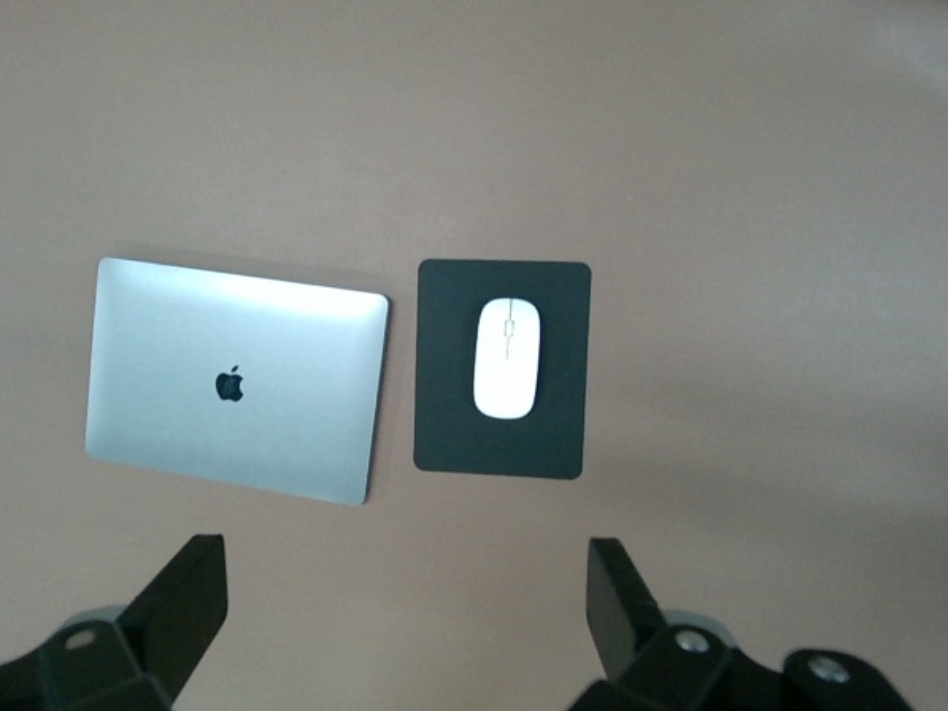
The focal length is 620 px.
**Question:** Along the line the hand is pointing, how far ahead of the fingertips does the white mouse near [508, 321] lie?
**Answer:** 41.9 cm.

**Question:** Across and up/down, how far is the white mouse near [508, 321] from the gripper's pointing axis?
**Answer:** Right 7.0 cm, up 4.0 cm.

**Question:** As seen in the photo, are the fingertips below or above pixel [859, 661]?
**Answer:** Above.

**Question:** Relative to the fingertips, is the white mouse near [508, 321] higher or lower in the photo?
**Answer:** Higher.

